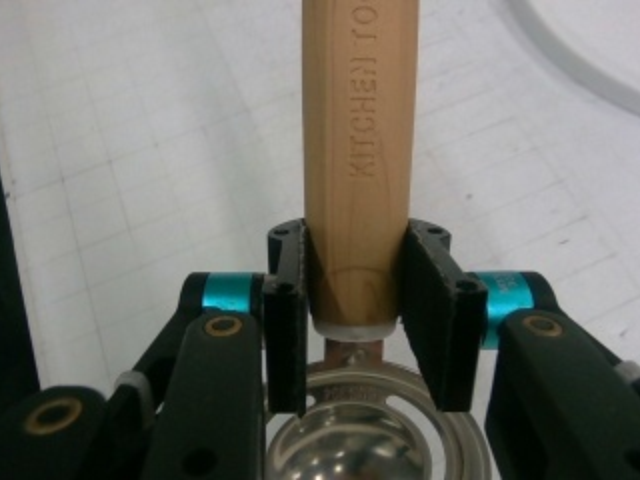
camera distance difference the point at 5,161 vs the point at 225,295 - 131 mm
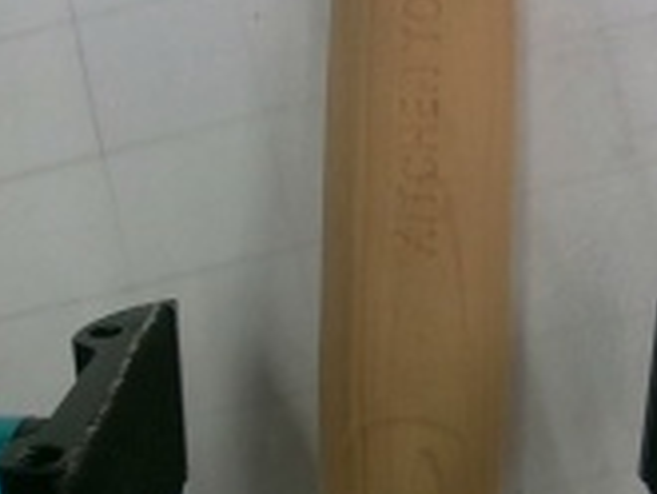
camera distance difference the point at 209,9 vs the point at 380,185 - 28 mm
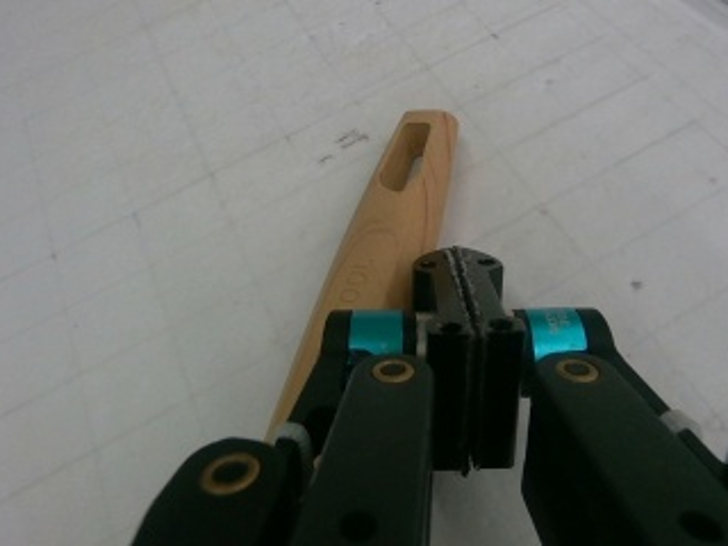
camera distance difference the point at 492,98 vs the point at 340,255 - 39 mm
